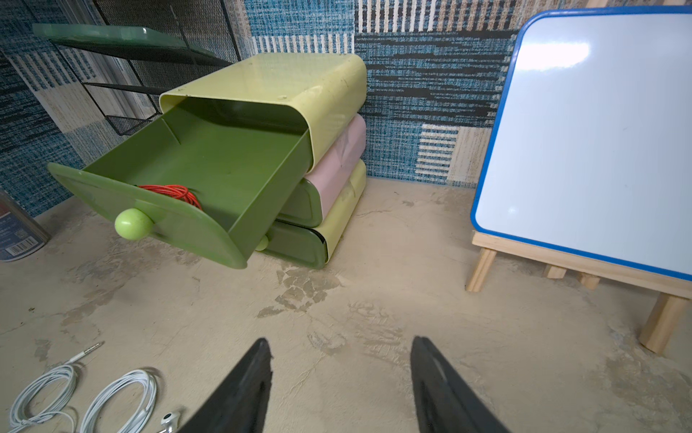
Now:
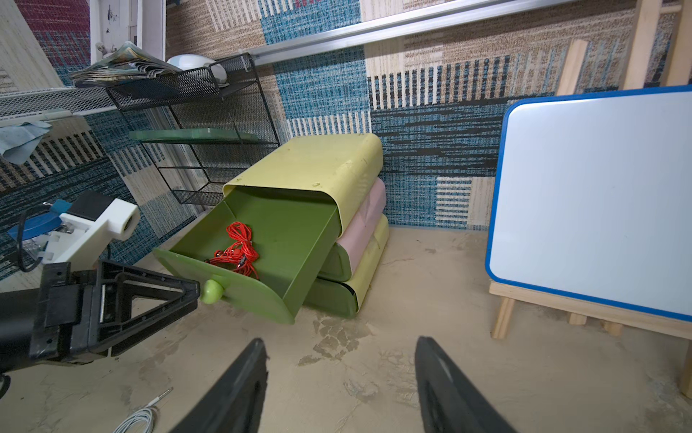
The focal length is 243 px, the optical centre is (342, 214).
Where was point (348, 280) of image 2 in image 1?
[318, 226]
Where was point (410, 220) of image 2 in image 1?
[388, 172]
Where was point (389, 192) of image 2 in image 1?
[369, 138]
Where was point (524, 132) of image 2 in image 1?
[539, 54]
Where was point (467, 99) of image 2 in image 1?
[467, 28]
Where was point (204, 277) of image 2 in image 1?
[126, 205]
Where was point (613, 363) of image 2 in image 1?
[580, 315]
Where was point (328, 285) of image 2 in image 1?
[295, 231]
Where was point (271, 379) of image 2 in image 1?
[224, 331]
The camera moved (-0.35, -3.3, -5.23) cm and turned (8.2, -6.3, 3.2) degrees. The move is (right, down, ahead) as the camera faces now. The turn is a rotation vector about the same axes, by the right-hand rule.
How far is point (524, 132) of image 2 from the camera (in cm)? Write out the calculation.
Same point in image 1: (539, 54)
Lens distortion: small, but non-square pixels can throw off triangulation
Depth ≈ 28.5 cm
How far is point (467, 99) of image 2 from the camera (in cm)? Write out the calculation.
Same point in image 1: (467, 28)
Lens distortion: small, but non-square pixels can throw off triangulation
Depth ≈ 45.7 cm
